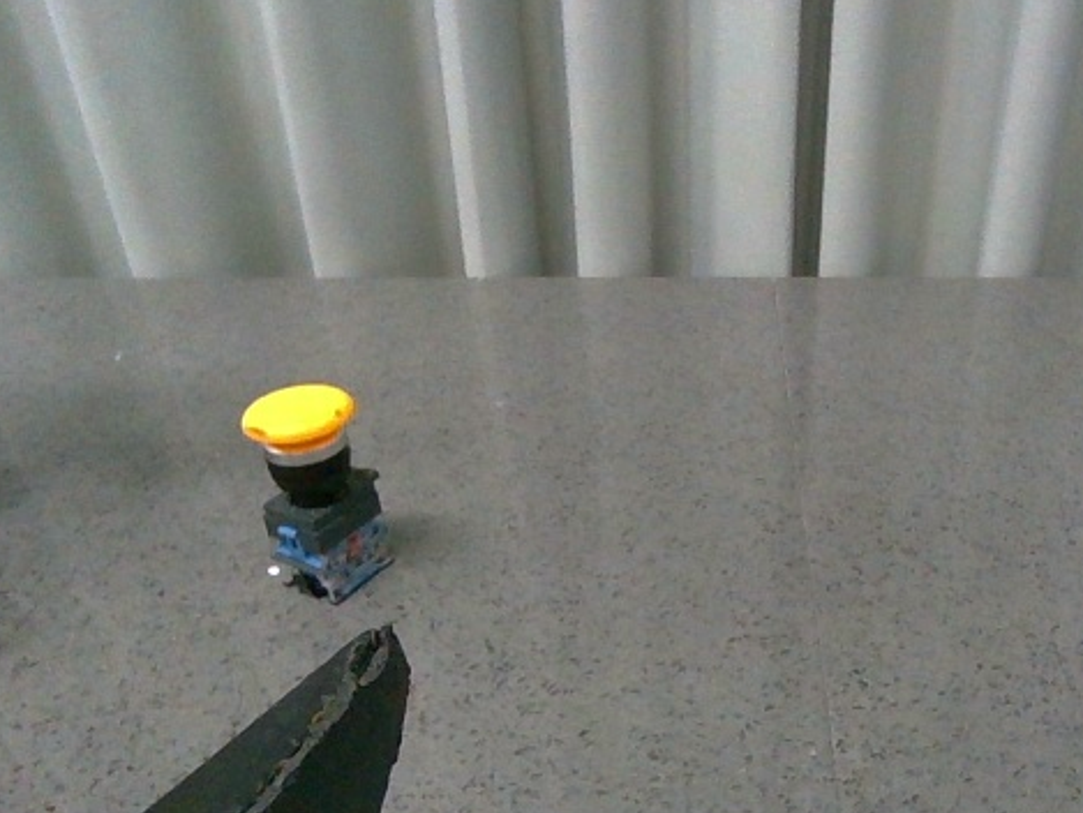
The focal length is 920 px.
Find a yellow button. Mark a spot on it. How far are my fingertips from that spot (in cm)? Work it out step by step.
Where the fingertips would meet: at (747, 651), depth ≈ 10.0 cm
Yellow button: at (292, 421), depth ≈ 32.0 cm
Forward = object depth - fingertip depth = 32.0 - 10.0 = 22.0 cm
Right of the fingertips ≈ -14.2 cm
Down from the fingertips ≈ -3.1 cm
Distance = sqrt(forward^2 + right^2 + down^2) = sqrt(22.0^2 + (-14.2)^2 + (-3.1)^2) = 26.4 cm
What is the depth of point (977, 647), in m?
0.331
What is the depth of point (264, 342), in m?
0.569
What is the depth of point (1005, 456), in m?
0.445
